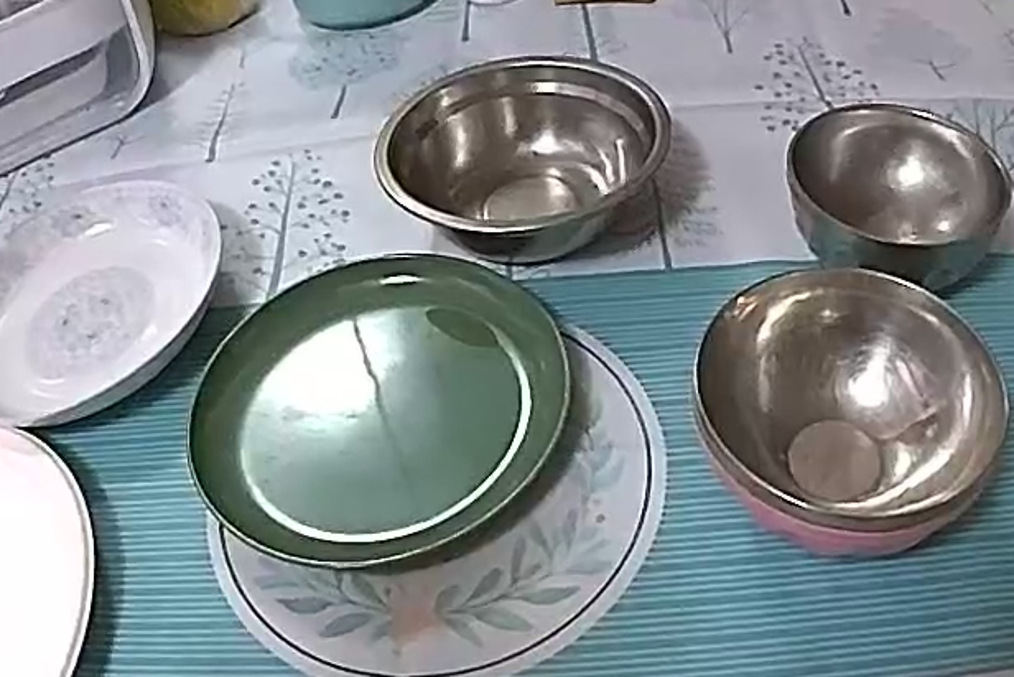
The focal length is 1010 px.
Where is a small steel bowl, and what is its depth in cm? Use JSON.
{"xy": [897, 196], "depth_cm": 48.6}
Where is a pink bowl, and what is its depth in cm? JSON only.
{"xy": [850, 412], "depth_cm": 40.0}
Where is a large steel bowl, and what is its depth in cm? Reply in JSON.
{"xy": [520, 157], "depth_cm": 54.5}
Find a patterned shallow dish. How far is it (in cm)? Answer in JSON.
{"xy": [79, 303], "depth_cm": 49.9}
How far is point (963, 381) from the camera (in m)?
0.375
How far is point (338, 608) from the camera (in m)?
0.389
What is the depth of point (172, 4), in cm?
65.5
